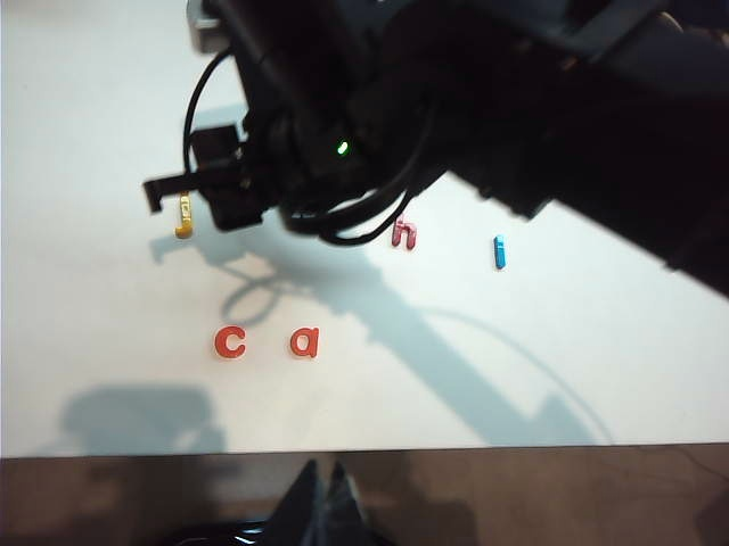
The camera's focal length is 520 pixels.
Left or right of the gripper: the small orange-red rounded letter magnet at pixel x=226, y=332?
left
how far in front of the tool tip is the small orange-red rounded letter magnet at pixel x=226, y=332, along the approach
26.2 cm
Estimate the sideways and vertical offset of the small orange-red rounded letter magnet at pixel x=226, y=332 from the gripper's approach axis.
10.8 cm left and 15.4 cm down
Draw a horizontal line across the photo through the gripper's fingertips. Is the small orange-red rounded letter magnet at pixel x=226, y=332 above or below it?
above
